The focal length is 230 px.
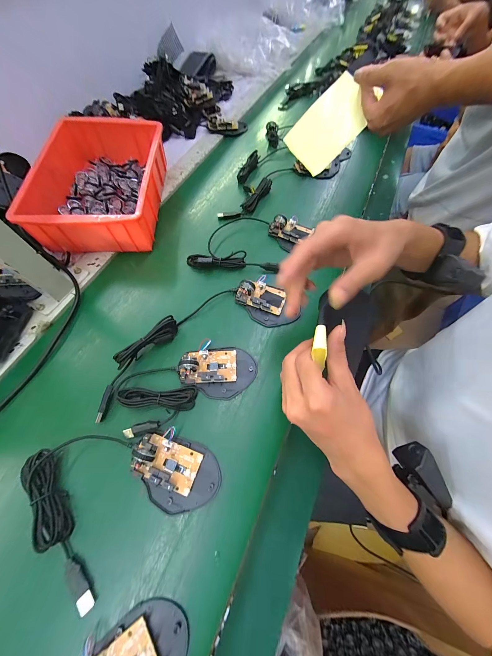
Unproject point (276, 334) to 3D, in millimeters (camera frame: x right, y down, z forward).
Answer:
(47, 9, 355)

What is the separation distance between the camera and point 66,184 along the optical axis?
0.461m

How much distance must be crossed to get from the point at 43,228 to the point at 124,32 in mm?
1288

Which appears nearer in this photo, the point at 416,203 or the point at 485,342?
the point at 485,342

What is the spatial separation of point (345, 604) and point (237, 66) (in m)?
1.468

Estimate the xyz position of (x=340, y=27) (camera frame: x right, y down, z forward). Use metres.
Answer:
(0.398, -1.266, 0.964)

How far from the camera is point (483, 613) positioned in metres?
0.206

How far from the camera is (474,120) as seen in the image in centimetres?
35.2

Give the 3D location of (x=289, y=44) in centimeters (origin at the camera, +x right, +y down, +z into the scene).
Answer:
(15.5, -100.8, 81.5)

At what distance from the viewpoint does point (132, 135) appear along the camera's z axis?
495 mm

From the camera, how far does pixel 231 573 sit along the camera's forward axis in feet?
0.786

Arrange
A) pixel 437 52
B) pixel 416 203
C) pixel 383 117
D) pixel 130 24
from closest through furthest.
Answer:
pixel 383 117, pixel 416 203, pixel 437 52, pixel 130 24

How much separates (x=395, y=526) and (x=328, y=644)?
0.859 metres

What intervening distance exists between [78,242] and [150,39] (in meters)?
1.280

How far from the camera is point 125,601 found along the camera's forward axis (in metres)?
0.229

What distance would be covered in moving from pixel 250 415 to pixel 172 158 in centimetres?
68.1

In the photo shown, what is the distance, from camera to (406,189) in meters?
0.818

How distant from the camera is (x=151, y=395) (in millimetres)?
305

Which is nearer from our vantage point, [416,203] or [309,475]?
[309,475]

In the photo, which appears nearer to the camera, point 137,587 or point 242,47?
point 137,587

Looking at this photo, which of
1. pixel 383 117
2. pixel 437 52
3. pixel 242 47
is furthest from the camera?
pixel 242 47

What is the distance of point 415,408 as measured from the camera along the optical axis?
0.317 meters

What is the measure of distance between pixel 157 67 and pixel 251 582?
3.324ft
